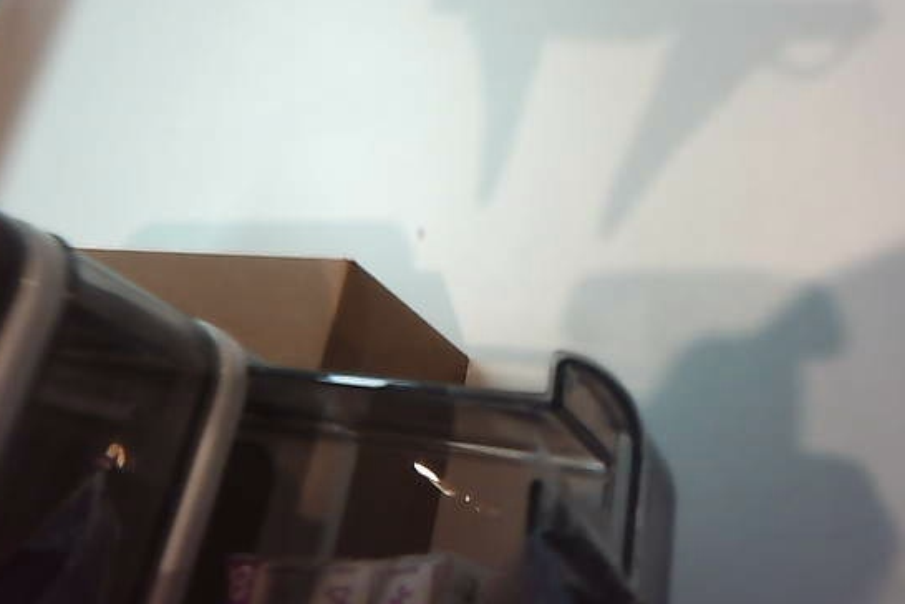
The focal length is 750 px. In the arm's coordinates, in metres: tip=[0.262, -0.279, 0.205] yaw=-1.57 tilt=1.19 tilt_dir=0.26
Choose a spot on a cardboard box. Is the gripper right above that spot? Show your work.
Cardboard box: at (314, 314)
Going straight down, the gripper lands: below the image
Gap right in the image ≈ -0.069 m
Gap up in the image ≈ 0.081 m
Image right, in the arm's axes = (cos(yaw), sin(yaw)) = (cos(-1.57), sin(-1.57)) = (0.001, -1.000)
Image up, in the arm's axes = (-sin(yaw), cos(yaw)) = (1.000, 0.001)
Move = gap right * image right + gap up * image up = -0.069 * (0.001, -1.000) + 0.081 * (1.000, 0.001) = (0.081, 0.069) m
New position = tip + move = (0.262, -0.279) + (0.081, 0.069) = (0.343, -0.210) m
Distance to move = sqrt(0.081^2 + 0.069^2) = 0.106 m
Lined up (within 0.02 m)? 0.106 >= 0.02, so no
